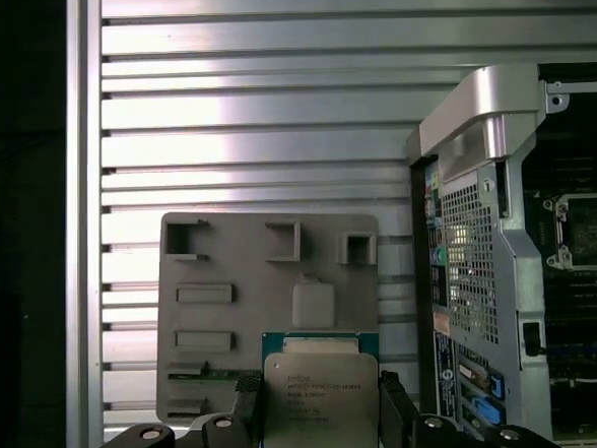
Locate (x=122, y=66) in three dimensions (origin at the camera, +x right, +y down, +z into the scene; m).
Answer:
(-0.185, -0.166, 0.423)

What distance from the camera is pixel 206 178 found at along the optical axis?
415mm

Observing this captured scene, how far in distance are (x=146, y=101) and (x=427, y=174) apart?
29.5 centimetres

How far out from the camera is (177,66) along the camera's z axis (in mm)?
424

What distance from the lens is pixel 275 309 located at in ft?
1.308

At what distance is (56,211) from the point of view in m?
1.239

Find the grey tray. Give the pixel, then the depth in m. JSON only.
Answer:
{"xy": [266, 290], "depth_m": 0.400}

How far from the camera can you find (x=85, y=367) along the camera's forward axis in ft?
1.327

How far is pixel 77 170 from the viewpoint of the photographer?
41.5 centimetres

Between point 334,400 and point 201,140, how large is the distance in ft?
1.083

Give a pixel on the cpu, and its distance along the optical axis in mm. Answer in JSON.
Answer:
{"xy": [322, 408], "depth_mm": 147}

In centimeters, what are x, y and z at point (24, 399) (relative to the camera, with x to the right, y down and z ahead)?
(-83.7, 53.8, 120.0)

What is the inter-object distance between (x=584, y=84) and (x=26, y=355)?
147.7 cm

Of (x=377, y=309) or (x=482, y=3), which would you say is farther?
(x=482, y=3)

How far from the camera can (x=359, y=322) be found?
0.399 meters

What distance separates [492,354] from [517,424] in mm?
44

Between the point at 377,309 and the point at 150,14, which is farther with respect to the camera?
the point at 150,14

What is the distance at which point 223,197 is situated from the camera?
414 mm

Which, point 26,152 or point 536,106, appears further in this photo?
point 26,152
